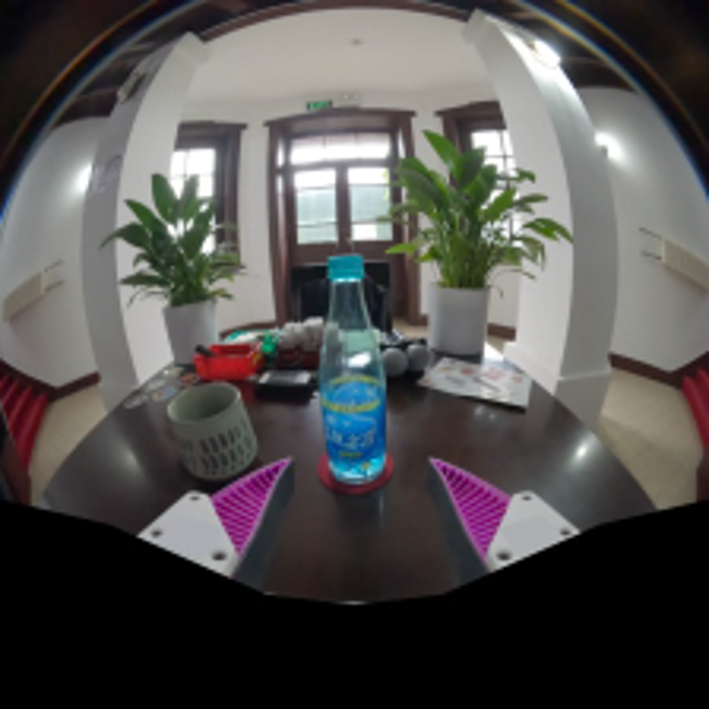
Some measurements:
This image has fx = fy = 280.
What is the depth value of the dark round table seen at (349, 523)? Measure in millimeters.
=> 229 mm from the camera.
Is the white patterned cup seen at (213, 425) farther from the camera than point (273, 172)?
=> No.
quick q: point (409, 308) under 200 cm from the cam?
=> No.
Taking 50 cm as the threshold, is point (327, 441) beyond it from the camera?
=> No.
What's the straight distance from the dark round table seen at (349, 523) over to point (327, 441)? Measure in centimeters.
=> approx 8.6 cm
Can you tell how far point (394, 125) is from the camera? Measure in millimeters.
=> It's roughly 2727 mm from the lens.
